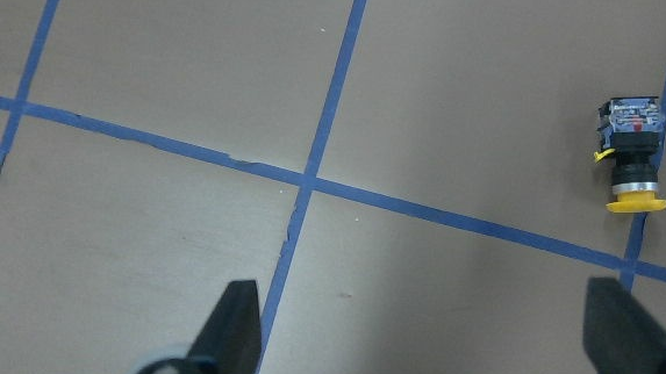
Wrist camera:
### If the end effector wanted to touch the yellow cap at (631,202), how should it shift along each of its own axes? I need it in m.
right by 0.148 m; down by 0.028 m; forward by 0.199 m

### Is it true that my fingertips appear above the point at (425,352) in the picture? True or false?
true

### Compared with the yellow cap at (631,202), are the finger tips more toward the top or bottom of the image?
bottom

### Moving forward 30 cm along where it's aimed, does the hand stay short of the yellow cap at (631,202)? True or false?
false

